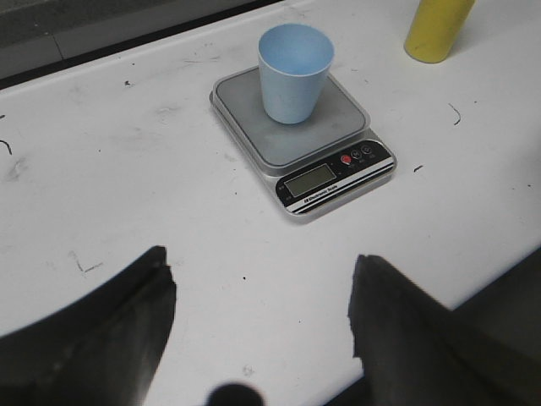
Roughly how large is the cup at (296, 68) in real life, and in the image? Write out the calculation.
Actual size ≈ 10.0 cm
Edges: (296, 24), (296, 123)
Size in the image = 123 − 24 = 99 px
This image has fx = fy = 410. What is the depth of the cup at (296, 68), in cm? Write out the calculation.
Depth = focal length × actual size ÷ size in the image = 410 × 10.0 ÷ 99 = 41.4 cm
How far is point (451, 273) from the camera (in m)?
0.414
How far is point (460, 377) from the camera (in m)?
0.071
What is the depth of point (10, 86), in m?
0.520
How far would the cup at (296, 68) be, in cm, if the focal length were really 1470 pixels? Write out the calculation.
Depth = focal length × actual size ÷ size in the image = 1470 × 10.0 ÷ 99 = 148.5 cm
